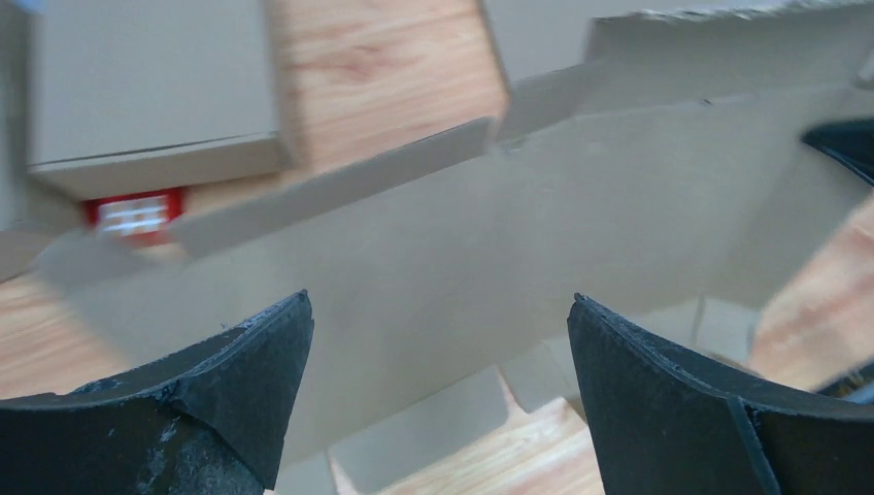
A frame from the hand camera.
The vertical direction in the picture that takes the thin cardboard at x=156, y=113 to the paper box at x=686, y=229 is down.
Horizontal move in the image needed to bring the thin cardboard at x=156, y=113 to the paper box at x=686, y=229: right.
